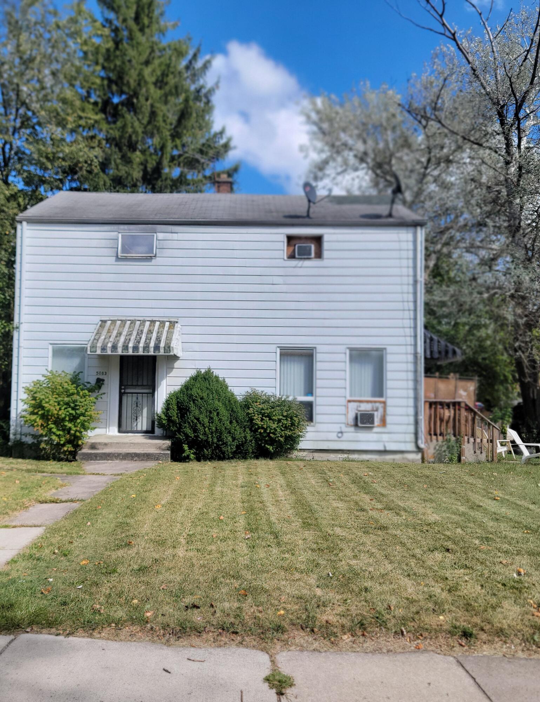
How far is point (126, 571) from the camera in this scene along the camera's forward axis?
457 centimetres

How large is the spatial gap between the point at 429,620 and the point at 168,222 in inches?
391

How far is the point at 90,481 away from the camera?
28.0 feet

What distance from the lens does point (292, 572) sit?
14.9ft

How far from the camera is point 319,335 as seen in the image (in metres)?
11.6

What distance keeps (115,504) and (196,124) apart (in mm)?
22467

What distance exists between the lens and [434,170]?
70.3 ft

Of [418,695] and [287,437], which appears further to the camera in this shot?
[287,437]

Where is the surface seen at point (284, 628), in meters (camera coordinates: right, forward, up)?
(0.10, 3.65, -1.91)

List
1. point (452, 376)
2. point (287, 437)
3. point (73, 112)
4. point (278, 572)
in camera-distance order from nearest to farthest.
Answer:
point (278, 572) → point (287, 437) → point (452, 376) → point (73, 112)

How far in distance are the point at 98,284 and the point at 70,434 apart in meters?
3.39

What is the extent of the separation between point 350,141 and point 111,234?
16539mm

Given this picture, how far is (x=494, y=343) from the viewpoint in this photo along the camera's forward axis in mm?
18734

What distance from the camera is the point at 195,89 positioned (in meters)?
26.3

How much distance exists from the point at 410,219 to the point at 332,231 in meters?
1.72

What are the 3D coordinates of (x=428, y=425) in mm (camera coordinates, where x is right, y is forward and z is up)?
(3476, 11656, -1645)

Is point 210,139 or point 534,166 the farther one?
point 210,139

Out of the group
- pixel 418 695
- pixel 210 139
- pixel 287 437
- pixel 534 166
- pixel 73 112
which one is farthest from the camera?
pixel 210 139

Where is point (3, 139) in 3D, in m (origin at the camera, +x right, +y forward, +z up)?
(-9.63, 19.19, 7.63)

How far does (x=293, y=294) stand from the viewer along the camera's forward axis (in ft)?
38.4

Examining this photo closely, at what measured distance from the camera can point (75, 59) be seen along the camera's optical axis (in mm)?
21109

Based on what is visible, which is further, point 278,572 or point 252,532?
point 252,532

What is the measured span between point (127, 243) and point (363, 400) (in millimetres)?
6269
